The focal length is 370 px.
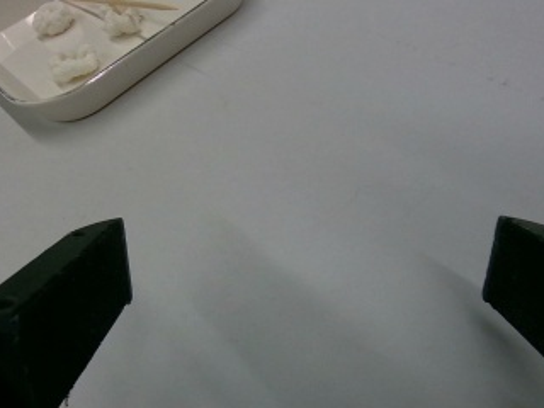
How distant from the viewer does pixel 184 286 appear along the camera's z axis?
121mm

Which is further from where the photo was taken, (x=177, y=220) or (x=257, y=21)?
(x=257, y=21)

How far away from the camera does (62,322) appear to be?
64mm

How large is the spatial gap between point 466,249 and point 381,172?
3.8cm

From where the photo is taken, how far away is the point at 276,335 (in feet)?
0.351

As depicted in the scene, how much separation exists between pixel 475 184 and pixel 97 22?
0.233 metres

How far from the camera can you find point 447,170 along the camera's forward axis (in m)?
0.129

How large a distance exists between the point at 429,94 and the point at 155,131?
119 mm

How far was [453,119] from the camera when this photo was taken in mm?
142

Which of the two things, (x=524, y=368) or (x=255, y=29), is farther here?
(x=255, y=29)

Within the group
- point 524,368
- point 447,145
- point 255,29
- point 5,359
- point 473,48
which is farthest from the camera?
point 255,29

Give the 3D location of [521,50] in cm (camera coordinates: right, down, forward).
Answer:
(10.7, -6.6, 15.7)

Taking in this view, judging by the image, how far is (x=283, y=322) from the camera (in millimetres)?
109

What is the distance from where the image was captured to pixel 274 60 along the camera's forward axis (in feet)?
0.595

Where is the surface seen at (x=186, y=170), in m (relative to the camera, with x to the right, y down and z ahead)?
(-0.035, -0.013, 0.150)

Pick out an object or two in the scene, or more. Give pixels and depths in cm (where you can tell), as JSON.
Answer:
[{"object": "tray", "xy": [135, 60], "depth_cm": 17.7}, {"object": "skewer", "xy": [135, 5]}]

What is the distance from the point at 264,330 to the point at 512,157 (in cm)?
10.3

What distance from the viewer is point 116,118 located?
6.99 inches
